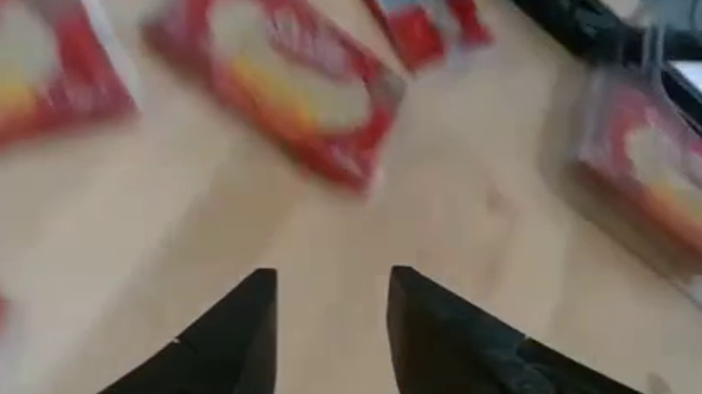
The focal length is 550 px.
By my estimate, the point at (446, 157) is thirty-nine centimetres from the camera.
Comparing the point at (45, 350) with the point at (520, 140), the object at greater depth is the point at (520, 140).
Between the point at (454, 107) and the point at (208, 104), the one lying at greater depth is the point at (454, 107).
The camera is separated from the point at (417, 84) by forty-one centimetres.
The range from the camera to the point at (639, 216) is forty-three centimetres.
Straight-line distance, the point at (639, 216) to the point at (208, 104): thirty-three centimetres.
